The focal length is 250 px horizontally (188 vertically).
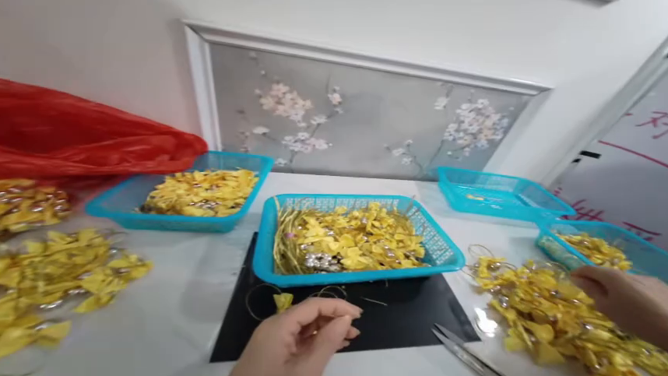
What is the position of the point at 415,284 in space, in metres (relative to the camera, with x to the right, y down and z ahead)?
(0.124, 0.193, 0.381)

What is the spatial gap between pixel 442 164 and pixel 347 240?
0.438 metres

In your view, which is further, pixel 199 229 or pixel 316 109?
pixel 316 109

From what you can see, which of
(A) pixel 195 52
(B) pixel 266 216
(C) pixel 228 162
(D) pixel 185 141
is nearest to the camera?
(B) pixel 266 216

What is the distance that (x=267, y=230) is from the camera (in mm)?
369

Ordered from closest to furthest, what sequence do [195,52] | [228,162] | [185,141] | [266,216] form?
[266,216] → [195,52] → [185,141] → [228,162]

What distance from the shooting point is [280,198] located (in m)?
0.441

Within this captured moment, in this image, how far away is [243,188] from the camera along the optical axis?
52.2 cm

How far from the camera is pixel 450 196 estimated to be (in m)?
0.596

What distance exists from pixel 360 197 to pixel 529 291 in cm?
30.0

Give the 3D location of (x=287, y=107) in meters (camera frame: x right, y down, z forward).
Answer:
(-0.099, -0.231, 0.529)

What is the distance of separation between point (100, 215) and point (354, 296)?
40.8 centimetres

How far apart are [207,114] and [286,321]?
522mm

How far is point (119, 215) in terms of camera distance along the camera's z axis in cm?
40.7

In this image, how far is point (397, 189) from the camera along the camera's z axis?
23.64 inches

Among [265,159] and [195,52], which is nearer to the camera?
[195,52]

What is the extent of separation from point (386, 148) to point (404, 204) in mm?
227

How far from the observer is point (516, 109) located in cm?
56.9

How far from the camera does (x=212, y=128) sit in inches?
21.75

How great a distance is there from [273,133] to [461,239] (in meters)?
0.509

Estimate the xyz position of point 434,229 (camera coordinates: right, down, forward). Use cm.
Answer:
(16.7, 9.1, 40.5)

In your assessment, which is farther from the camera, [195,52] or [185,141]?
[185,141]

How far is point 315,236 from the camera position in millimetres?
407
